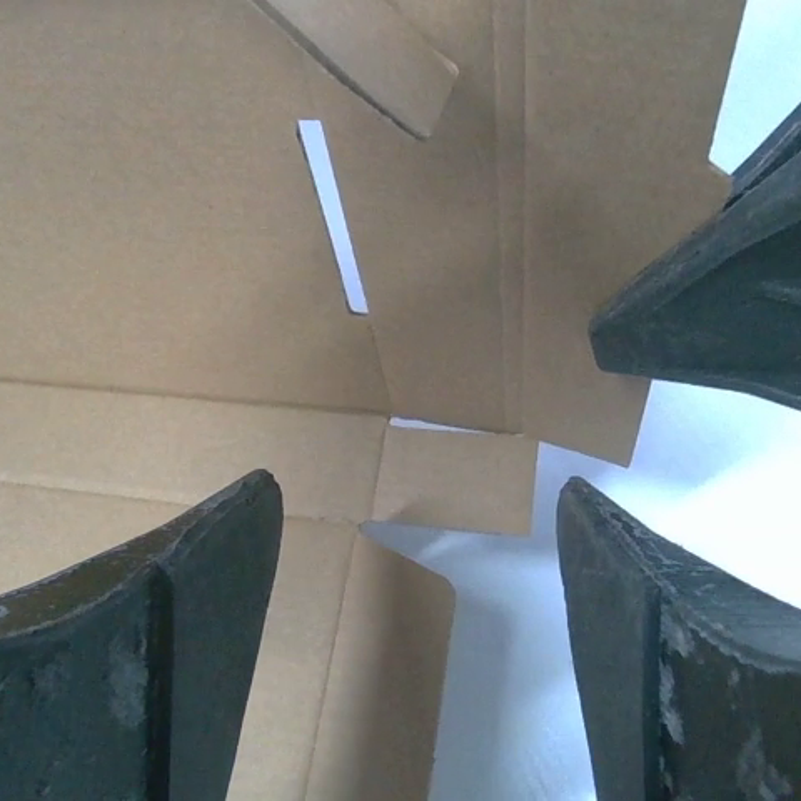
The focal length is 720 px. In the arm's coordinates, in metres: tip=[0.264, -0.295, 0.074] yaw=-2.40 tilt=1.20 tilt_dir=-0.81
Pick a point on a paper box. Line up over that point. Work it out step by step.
Paper box: at (42, 291)
Spot straight below the gripper: (436, 530)
Error right in the image ≈ -0.104 m
Error up in the image ≈ 0.057 m
Image right, in the arm's axes = (cos(yaw), sin(yaw)) = (cos(-2.40), sin(-2.40)) = (-0.737, -0.675)
Image up, in the arm's axes = (-sin(yaw), cos(yaw)) = (0.675, -0.737)
Move = error right · image right + error up · image up = -0.104 · (-0.737, -0.675) + 0.057 · (0.675, -0.737) = (0.115, 0.028) m
New position = tip + move = (0.264, -0.295) + (0.115, 0.028) = (0.379, -0.267) m
Distance to move = √(0.115² + 0.028²) = 0.118 m
Lined up already (within 0.02 m)? 0.118 ≥ 0.02, so no
